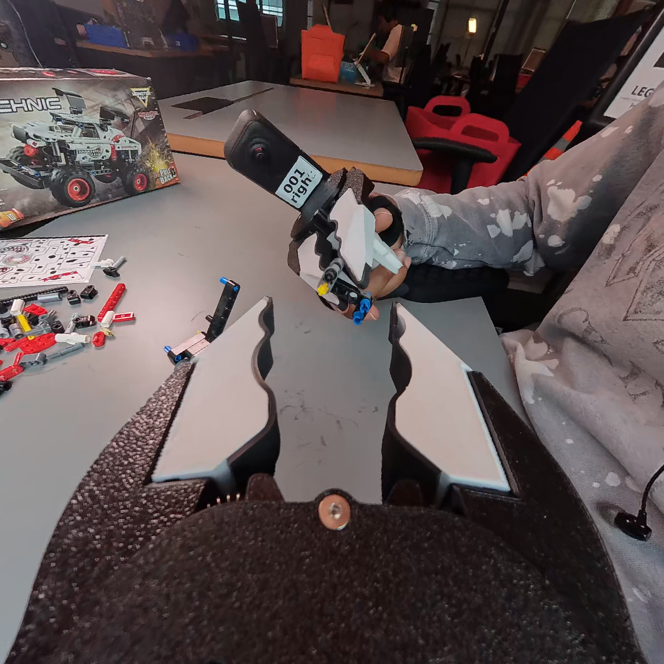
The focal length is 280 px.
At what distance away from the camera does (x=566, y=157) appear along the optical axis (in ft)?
1.00

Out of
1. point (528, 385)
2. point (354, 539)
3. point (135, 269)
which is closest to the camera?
point (354, 539)

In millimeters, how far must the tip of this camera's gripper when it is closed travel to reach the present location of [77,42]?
3283

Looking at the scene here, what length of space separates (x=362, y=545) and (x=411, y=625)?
1.1cm

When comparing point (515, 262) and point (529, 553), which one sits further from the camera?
point (515, 262)

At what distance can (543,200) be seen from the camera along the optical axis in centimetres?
31.7

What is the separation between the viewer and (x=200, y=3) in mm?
3011

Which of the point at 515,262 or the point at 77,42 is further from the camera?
the point at 77,42

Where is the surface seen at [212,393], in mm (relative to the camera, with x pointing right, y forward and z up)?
(-35, 81, -18)

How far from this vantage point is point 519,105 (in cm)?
98.7

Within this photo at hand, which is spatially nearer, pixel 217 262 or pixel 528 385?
pixel 528 385

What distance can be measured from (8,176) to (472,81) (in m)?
4.99

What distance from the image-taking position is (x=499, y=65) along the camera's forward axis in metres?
3.32

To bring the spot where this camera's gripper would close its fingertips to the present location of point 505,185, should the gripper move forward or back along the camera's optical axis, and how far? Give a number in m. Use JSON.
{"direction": "forward", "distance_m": 0.198}

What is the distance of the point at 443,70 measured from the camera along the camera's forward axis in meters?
3.79

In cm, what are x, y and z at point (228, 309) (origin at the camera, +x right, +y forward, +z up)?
(-7.8, 20.8, 1.7)

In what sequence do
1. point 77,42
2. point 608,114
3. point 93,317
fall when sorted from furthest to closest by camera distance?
point 77,42 > point 608,114 > point 93,317

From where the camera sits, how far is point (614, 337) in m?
0.20

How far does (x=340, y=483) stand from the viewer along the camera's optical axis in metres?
0.19

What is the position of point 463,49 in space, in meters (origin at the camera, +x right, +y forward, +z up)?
(1.924, 4.084, 4.139)

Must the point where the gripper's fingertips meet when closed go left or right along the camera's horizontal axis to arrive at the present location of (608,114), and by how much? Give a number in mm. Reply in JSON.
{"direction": "right", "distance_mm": 502}

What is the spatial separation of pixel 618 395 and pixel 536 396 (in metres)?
0.05

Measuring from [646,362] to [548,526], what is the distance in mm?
202

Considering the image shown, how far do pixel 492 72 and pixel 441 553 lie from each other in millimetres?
5099

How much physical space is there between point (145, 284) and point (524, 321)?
0.47 meters

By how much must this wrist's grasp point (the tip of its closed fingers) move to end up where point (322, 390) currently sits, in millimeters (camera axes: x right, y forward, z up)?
(-8, 85, -64)

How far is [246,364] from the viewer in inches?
3.62
